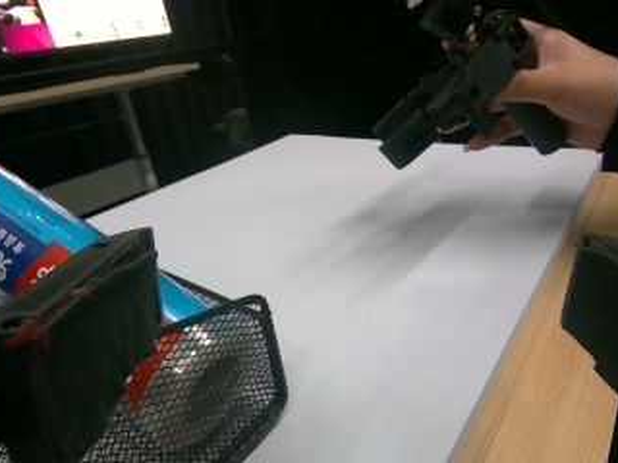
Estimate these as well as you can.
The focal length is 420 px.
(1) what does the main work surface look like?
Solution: it's a plain white tabletop with a light wood surface along its right side.
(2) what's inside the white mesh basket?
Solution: the mesh basket is black, not white; it holds a shiny blue and red package
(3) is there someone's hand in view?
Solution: yes, at the upper right
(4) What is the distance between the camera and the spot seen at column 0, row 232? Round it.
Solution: 23cm.
